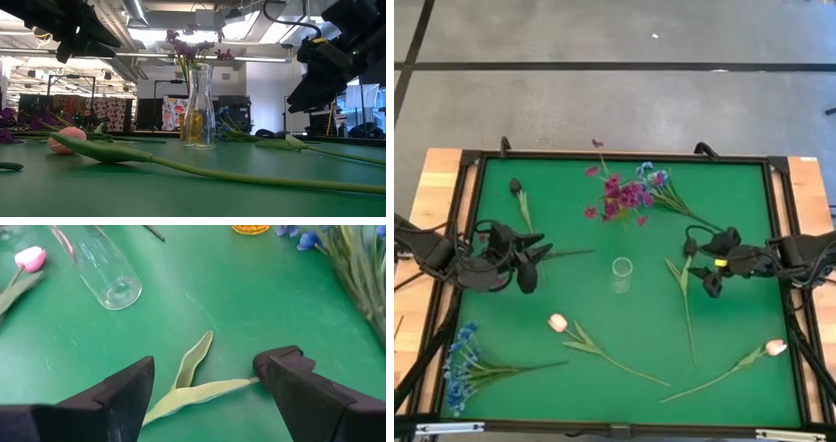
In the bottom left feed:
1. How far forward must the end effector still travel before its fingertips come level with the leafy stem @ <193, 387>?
4.1 centimetres
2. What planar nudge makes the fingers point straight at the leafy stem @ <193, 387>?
1.0 centimetres to the left and 4.7 centimetres down
